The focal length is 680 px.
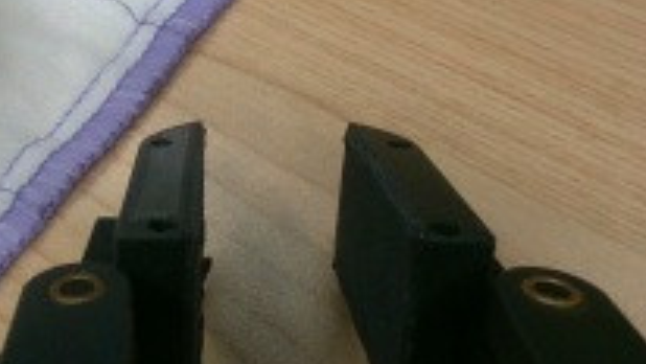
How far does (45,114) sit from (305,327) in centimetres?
6.4

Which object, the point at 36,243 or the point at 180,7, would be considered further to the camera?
the point at 180,7

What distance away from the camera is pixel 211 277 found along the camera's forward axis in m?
0.11

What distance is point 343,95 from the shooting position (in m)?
0.14

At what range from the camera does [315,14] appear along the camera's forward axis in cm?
14.4

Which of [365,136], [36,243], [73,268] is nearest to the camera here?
[73,268]

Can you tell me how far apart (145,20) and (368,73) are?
0.154 ft

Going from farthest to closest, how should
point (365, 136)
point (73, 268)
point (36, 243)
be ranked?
1. point (36, 243)
2. point (365, 136)
3. point (73, 268)

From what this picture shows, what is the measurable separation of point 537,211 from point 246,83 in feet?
0.19

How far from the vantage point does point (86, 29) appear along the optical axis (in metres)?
0.14

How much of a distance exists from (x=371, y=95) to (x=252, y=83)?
23 millimetres

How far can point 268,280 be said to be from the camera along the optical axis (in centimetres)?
11.5

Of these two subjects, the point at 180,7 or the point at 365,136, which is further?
the point at 180,7

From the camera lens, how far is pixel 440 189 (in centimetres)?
8.3

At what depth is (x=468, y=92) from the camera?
0.14 metres

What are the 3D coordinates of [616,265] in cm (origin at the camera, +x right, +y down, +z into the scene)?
(4.8, 1.4, 12.3)

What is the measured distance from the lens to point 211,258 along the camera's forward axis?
11.5 centimetres

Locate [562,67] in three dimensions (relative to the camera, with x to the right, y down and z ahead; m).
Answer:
(0.046, -0.023, 0.142)

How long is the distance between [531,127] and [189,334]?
0.282 feet

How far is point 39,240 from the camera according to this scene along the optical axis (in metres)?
0.11

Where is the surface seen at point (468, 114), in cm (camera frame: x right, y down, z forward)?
(2.7, -1.3, 13.5)

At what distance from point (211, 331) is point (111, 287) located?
0.151ft

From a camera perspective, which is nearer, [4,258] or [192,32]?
[4,258]
